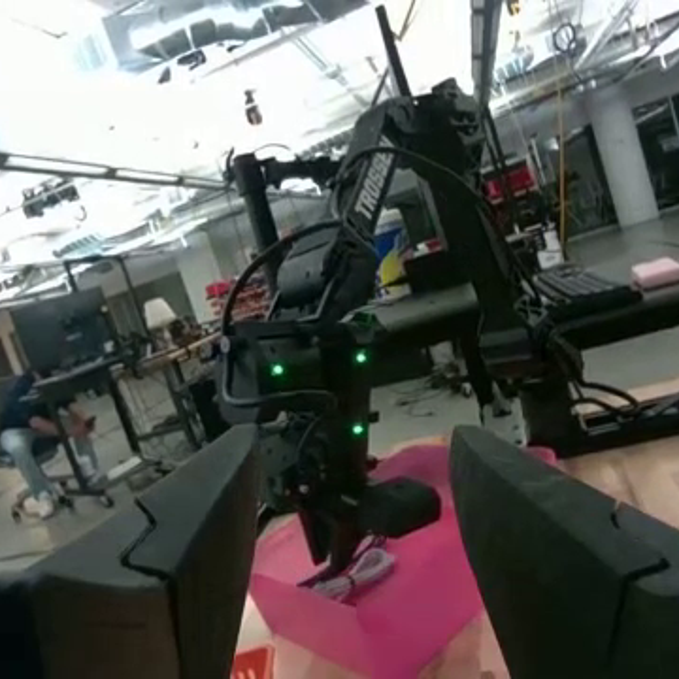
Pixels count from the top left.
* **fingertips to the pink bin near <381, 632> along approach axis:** 0.232 metres
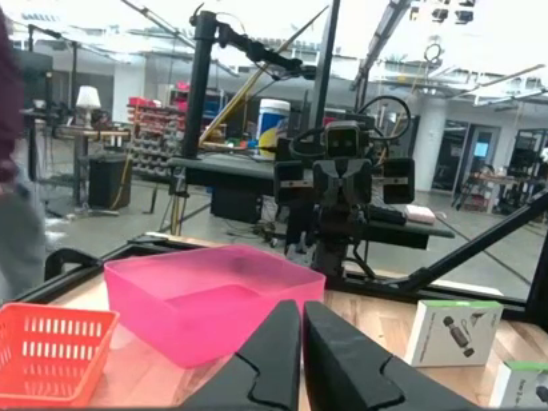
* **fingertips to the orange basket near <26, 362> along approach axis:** 0.270 metres
